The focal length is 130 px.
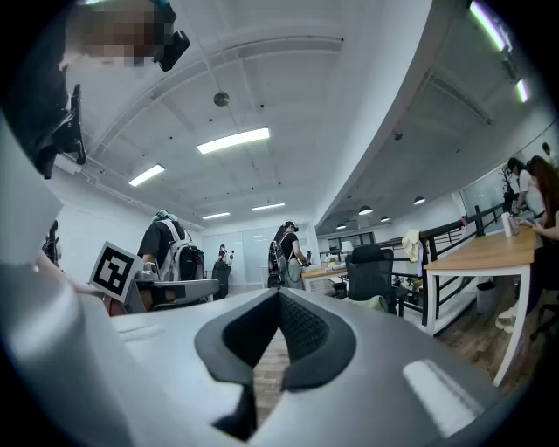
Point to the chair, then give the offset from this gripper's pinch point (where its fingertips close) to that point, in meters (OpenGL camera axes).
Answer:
[374, 267], offset (0.957, -0.390, -1.008)

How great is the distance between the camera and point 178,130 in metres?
2.096

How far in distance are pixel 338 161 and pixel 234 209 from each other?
4.753 m

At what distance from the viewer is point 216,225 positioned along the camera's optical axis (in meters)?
5.942

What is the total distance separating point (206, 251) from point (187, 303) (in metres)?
6.558

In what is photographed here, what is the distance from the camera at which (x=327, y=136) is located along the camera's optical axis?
2537 millimetres

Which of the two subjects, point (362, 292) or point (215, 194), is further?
point (215, 194)

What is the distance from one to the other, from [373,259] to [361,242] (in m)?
6.125

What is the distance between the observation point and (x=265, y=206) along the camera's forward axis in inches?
187.00

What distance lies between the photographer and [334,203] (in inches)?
125.98

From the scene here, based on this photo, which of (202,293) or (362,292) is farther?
(362,292)

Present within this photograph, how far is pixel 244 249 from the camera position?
5567 millimetres

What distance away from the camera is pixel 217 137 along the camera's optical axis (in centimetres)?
256.7

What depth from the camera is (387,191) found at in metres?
4.804

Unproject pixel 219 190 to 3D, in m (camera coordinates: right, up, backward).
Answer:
(-2.325, 1.275, -4.821)

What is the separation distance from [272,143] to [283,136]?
0.332 m

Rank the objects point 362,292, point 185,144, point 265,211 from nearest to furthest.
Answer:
point 362,292, point 185,144, point 265,211

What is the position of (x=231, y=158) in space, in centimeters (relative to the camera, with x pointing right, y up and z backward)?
(-134.2, 181.3, -334.2)

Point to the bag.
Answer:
(370,304)
